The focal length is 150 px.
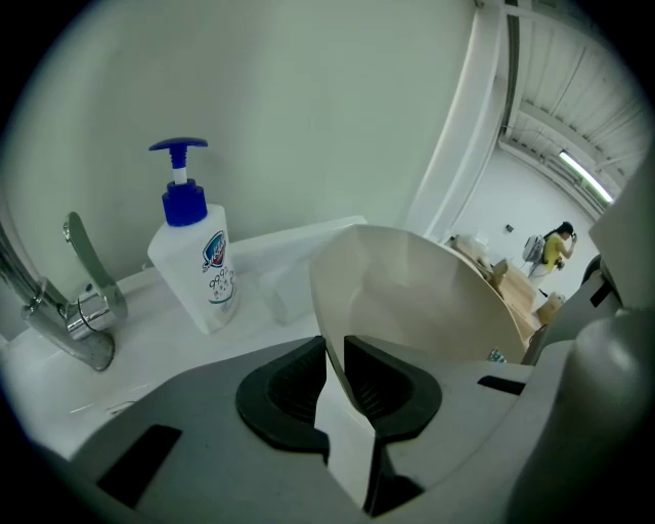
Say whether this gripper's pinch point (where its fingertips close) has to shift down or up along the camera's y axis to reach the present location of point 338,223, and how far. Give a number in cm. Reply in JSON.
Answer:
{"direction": "up", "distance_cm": 13.3}

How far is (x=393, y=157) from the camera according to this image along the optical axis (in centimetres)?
47.9

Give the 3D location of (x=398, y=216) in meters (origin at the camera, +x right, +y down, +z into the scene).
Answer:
(0.395, -0.260, 0.834)

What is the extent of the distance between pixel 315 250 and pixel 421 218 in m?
0.94

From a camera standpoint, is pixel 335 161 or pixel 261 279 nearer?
pixel 261 279

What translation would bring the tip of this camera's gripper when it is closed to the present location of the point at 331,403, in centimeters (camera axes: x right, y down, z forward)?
(-0.7, 10.2, 2.4)

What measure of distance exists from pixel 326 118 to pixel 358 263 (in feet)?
1.05

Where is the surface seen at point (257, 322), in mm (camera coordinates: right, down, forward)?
(-87, 74, 169)

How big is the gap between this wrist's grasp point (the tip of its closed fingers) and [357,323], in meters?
0.09

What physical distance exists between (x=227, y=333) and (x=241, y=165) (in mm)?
272

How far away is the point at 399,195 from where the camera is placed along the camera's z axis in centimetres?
68.9

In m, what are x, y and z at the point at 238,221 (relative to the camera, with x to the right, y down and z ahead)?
(-0.190, -0.083, 0.292)

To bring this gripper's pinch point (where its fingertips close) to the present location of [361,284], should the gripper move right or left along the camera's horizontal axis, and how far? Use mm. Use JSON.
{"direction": "right", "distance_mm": 39}

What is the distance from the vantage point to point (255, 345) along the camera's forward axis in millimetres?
151

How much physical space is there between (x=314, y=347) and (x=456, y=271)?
0.883 ft

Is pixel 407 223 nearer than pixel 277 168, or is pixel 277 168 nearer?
pixel 277 168

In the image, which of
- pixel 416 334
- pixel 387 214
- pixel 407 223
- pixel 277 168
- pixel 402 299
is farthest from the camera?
pixel 407 223

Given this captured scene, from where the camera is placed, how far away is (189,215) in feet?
0.27

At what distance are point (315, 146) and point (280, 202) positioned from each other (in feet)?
0.48

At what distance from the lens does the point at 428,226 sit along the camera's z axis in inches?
36.39

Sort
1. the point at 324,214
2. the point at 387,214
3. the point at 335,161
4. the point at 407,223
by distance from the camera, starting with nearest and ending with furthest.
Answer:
the point at 335,161
the point at 324,214
the point at 387,214
the point at 407,223

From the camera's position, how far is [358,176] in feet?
1.43

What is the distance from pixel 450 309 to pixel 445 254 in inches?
3.75

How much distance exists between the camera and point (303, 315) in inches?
7.94

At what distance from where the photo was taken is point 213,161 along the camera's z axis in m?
0.20

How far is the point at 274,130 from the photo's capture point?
8.94 inches

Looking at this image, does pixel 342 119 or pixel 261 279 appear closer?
pixel 261 279
